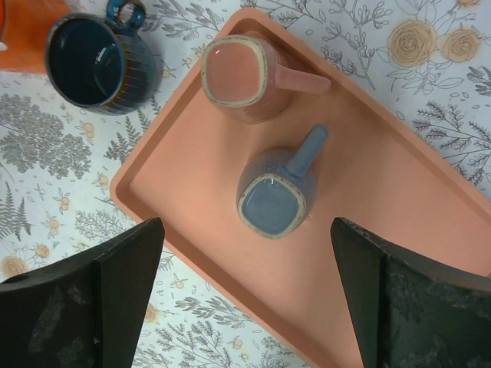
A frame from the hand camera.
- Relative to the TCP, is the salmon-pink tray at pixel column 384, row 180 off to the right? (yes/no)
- yes
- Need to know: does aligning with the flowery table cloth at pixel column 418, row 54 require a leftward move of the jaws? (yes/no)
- no
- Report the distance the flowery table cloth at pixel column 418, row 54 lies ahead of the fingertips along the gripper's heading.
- approximately 17.6 centimeters
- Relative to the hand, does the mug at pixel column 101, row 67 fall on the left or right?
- left
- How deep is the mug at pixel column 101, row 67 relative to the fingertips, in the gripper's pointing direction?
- approximately 20.9 centimeters
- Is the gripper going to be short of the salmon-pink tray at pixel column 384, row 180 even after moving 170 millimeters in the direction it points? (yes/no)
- no
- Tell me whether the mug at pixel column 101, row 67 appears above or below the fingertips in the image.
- above
